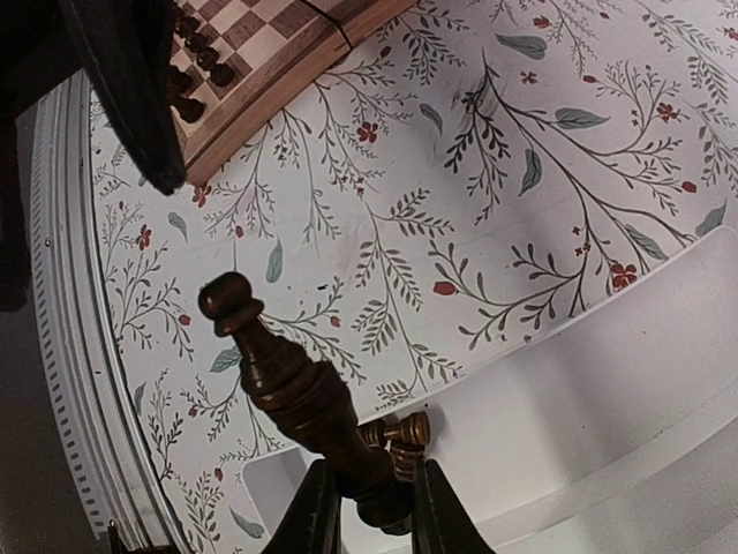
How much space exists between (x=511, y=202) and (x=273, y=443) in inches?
7.39

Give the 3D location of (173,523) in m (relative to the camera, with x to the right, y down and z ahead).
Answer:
(-0.144, 0.181, 0.222)

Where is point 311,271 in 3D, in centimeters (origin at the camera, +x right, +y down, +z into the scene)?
(-3.3, -0.1, 21.8)

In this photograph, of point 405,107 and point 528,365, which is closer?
point 528,365

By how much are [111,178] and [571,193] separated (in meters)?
0.355

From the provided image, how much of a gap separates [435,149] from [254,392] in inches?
6.85

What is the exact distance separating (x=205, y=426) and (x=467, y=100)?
25.5 centimetres

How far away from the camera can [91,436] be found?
255mm

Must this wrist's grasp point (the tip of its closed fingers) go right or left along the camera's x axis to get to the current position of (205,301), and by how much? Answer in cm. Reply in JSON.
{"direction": "left", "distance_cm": 3.2}

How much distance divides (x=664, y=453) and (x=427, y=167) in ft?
0.633

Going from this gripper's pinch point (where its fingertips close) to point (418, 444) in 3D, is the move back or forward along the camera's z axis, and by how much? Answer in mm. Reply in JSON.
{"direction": "forward", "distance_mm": 85}

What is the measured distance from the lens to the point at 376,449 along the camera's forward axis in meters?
0.086

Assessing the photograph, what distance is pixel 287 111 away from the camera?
24.2 cm

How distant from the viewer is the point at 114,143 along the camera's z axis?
0.299m

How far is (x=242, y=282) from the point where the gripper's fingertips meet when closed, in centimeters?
6.1

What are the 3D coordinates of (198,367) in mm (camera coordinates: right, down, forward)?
(-110, 60, 232)

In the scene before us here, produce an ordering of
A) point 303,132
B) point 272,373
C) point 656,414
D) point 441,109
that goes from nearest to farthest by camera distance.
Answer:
point 272,373 < point 656,414 < point 441,109 < point 303,132

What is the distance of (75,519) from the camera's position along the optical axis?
25.4 cm

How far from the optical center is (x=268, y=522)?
165 millimetres

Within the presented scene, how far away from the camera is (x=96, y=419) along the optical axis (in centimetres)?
25.6

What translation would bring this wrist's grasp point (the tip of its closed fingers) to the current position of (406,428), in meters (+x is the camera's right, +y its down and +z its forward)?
(0.016, 0.022, 0.087)

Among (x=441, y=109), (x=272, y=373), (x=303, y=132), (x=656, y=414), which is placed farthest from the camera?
(x=303, y=132)

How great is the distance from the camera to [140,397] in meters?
0.244

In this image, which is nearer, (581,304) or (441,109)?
(581,304)

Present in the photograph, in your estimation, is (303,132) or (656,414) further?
(303,132)

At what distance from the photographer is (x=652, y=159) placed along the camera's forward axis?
172 millimetres

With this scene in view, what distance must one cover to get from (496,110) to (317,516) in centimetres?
21.1
